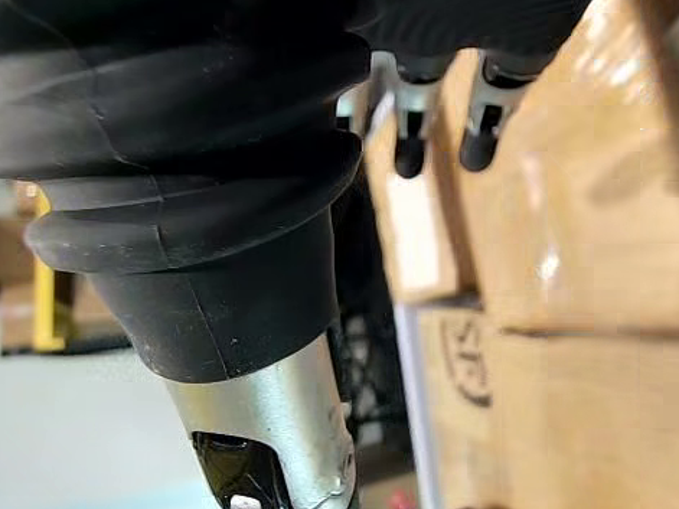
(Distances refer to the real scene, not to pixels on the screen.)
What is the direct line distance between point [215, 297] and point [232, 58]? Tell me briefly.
approx 3.5 cm
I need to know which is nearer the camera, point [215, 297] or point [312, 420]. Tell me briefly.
Point [215, 297], I think.
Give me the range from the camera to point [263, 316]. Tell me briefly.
Looks like 7.3 cm.
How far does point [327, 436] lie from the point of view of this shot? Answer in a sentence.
Its depth is about 9.3 cm.
